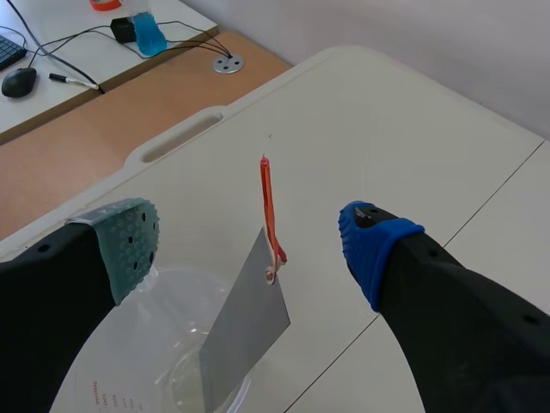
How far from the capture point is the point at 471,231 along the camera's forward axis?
0.952ft

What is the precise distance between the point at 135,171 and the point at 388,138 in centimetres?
26.2

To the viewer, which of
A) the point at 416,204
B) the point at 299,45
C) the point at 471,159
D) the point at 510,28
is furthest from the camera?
the point at 299,45

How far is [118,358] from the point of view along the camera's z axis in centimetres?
24.7

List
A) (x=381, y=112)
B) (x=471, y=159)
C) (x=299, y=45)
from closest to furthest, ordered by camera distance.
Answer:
(x=471, y=159), (x=381, y=112), (x=299, y=45)

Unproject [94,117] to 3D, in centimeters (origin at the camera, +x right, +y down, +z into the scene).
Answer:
(-39.5, -18.6, 71.1)

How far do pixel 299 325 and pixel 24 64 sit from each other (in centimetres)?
94.3

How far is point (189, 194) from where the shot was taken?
0.325m

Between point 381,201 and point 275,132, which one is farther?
point 275,132

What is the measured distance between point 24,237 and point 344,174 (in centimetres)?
29.9

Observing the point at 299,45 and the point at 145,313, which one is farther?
the point at 299,45

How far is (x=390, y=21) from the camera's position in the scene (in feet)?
1.760

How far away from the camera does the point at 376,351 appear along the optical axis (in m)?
0.242

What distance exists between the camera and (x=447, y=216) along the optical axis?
299mm

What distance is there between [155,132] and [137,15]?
309 millimetres

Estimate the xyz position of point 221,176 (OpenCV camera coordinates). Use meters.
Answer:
(-0.058, -0.027, 0.335)

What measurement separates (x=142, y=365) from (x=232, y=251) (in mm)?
108

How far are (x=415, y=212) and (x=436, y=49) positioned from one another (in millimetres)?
341

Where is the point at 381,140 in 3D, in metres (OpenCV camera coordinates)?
(0.107, -0.067, 0.352)

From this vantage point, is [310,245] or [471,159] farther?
[471,159]

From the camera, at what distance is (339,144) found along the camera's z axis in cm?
35.2

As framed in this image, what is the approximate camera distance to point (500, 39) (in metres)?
0.438

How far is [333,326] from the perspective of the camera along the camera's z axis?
0.253 meters
